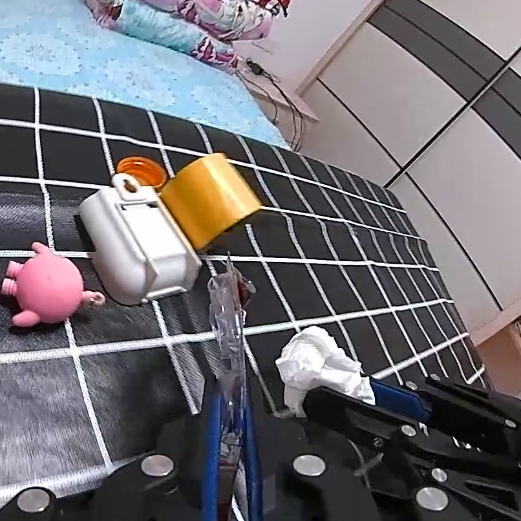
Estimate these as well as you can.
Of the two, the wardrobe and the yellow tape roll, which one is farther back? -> The wardrobe.
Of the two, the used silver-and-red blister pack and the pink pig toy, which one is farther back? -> The pink pig toy.
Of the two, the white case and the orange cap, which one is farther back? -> The orange cap.
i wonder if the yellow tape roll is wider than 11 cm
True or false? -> False.
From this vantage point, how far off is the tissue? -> 16.8 cm.
